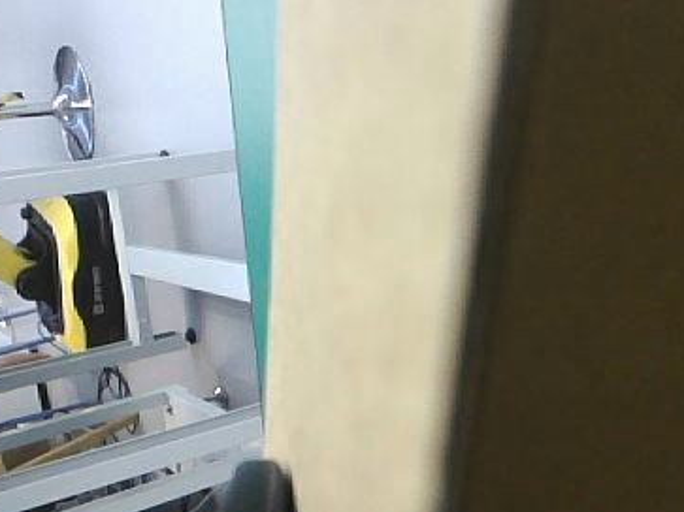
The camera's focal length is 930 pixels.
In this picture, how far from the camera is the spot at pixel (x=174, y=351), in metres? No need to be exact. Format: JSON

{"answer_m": 3.02}

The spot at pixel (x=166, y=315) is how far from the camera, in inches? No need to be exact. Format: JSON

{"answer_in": 124}

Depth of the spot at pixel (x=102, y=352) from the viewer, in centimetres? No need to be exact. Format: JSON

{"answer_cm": 289}

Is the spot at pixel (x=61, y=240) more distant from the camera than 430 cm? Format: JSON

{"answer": false}

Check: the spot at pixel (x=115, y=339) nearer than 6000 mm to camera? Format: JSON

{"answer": true}

